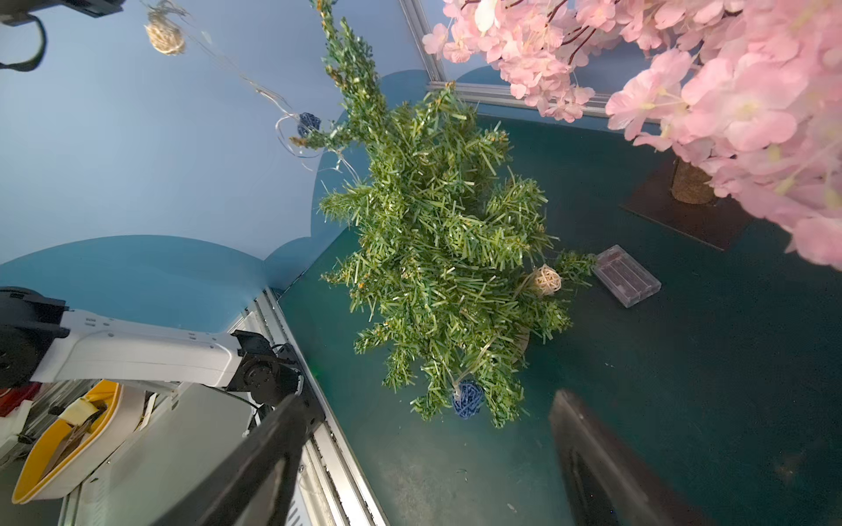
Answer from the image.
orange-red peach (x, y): orange-red peach not visible
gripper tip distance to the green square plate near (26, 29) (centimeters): not in view
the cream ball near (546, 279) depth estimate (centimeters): 30
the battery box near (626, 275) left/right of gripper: right
